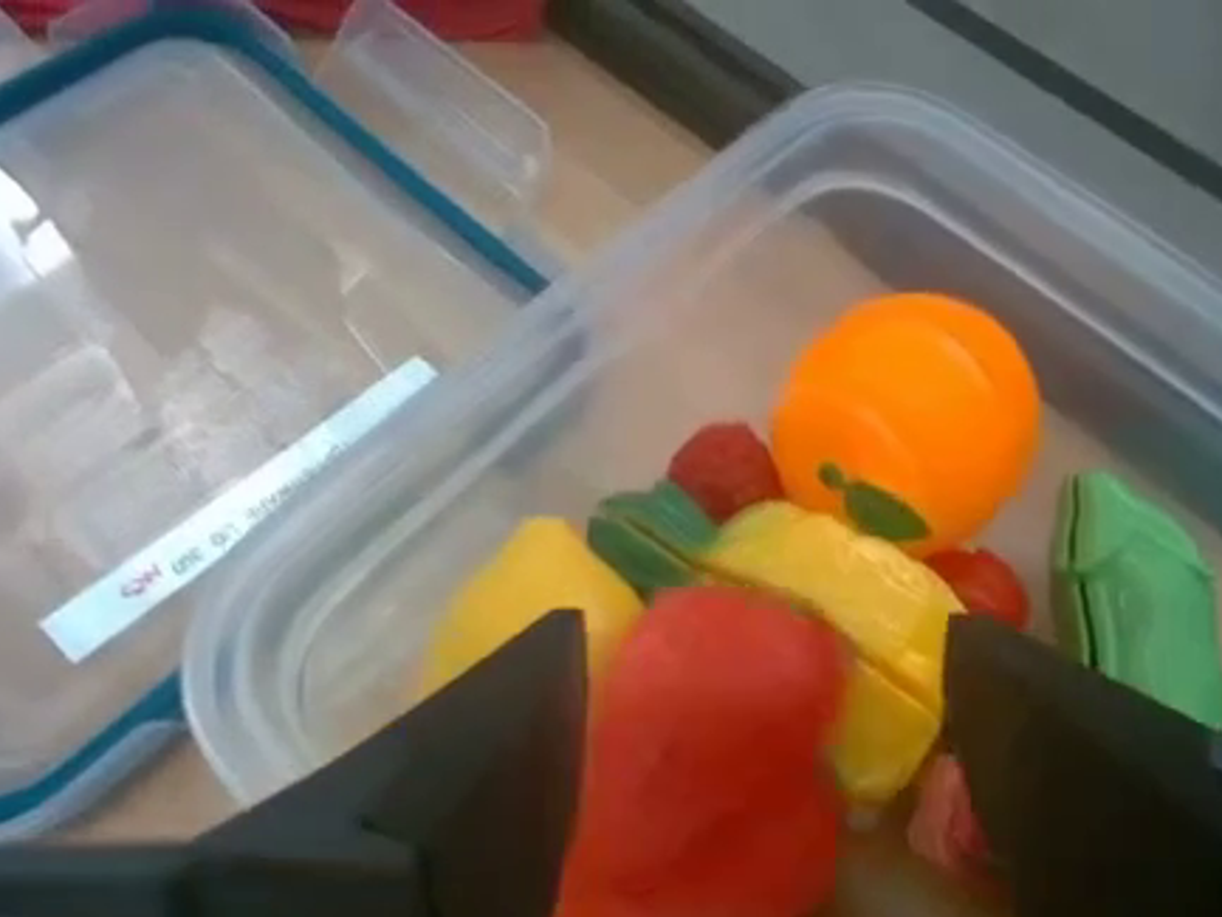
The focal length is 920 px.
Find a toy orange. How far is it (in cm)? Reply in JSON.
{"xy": [910, 396], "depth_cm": 17.3}
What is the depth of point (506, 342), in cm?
15.1
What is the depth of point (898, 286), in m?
0.243
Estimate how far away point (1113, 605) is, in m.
0.178
